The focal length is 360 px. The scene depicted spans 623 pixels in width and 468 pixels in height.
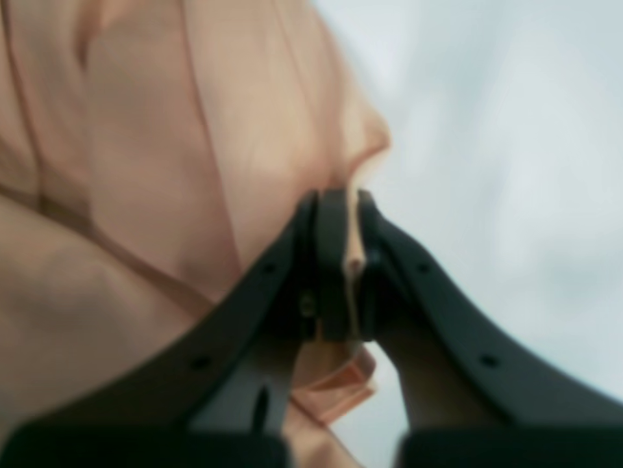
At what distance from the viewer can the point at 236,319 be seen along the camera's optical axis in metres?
0.071

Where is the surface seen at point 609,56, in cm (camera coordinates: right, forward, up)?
(15.5, 16.9, 9.2)

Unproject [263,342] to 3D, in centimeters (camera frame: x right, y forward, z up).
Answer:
(-0.9, 7.1, -2.1)

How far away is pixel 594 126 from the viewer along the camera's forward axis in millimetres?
167

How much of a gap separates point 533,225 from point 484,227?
0.024m

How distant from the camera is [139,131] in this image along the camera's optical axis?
0.471ft

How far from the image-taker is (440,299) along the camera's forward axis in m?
0.070

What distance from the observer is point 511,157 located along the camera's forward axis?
0.171m

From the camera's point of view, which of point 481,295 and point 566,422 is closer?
point 566,422

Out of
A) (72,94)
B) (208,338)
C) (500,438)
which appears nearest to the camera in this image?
(500,438)

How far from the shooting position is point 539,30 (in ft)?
0.568

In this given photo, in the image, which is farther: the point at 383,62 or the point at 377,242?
the point at 383,62

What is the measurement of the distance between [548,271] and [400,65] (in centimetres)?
12.4

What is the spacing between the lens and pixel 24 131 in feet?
0.488

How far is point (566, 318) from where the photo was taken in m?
0.156

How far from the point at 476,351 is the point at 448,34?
0.174 meters

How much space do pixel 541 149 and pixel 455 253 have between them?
0.070 metres
